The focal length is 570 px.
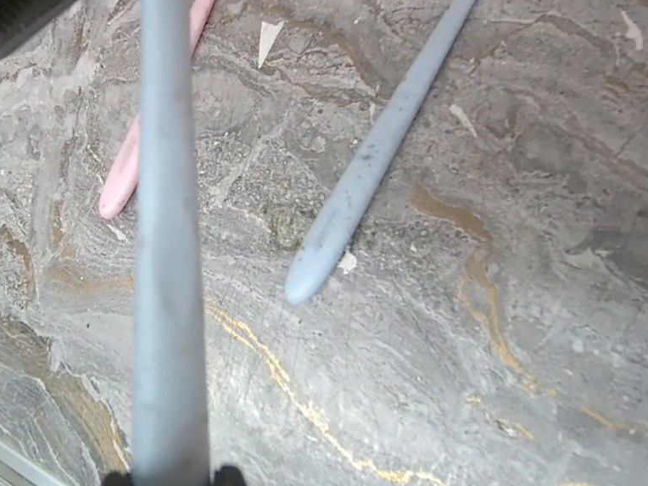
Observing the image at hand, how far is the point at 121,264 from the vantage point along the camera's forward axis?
272 mm

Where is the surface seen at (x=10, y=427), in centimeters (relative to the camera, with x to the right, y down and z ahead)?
(-17.5, 9.7, 29.6)

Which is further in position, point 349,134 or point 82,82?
point 82,82

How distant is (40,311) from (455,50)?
23.4 cm

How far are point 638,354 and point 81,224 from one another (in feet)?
0.77

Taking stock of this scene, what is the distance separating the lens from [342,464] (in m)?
0.25

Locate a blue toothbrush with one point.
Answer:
(164, 120)

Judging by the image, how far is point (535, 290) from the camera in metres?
0.23

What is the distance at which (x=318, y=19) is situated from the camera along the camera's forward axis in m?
0.24

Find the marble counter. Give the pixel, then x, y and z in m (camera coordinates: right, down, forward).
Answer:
(626,338), at (0.094, 0.027, 0.222)

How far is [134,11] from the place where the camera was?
0.26m

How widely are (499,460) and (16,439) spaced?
0.24 meters

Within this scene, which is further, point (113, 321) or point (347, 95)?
point (113, 321)

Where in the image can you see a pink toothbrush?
[192, 31]

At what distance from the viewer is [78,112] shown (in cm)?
27.5

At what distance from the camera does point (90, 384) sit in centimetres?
28.0

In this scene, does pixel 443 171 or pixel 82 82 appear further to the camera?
pixel 82 82

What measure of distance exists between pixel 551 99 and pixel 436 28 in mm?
46

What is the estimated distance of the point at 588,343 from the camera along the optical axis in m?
0.23

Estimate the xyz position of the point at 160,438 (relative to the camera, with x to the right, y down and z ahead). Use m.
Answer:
(-0.024, 0.026, 0.080)
